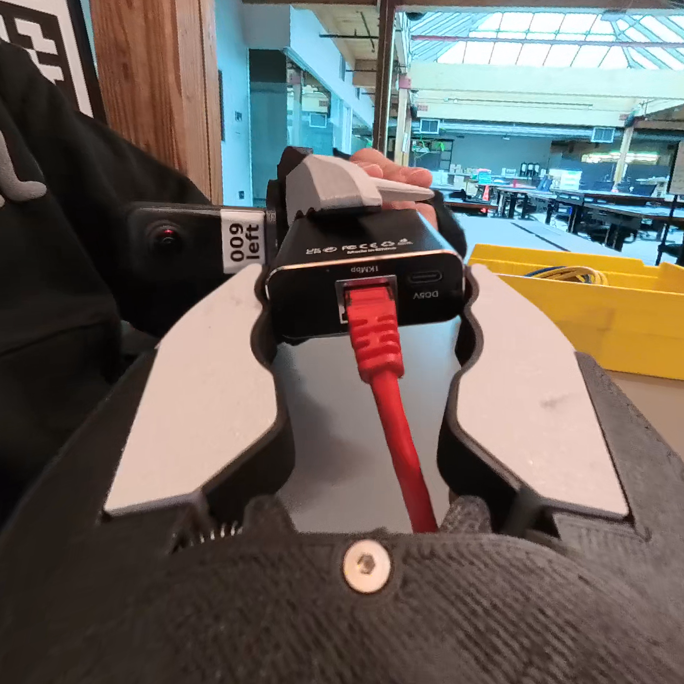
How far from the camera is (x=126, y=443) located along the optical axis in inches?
2.95

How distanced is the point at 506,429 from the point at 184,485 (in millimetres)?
55

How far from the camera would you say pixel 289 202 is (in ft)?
0.62

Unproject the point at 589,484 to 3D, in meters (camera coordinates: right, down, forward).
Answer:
(0.040, 0.022, 0.064)

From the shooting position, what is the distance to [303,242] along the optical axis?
0.12m

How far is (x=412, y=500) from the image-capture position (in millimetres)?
95

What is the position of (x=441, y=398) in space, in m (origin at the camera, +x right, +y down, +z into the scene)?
(0.097, 0.050, 0.378)

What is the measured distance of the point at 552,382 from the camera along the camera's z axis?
0.264 ft

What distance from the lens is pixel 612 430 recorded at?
0.07m

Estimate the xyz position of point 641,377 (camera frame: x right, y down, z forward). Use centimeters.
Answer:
(33.9, 3.6, 43.1)

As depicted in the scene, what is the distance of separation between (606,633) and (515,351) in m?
0.05

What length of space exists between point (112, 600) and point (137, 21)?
0.97 meters

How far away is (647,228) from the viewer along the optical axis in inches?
111.78

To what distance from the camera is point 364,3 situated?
425.1 cm

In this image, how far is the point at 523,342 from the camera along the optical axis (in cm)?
9.0
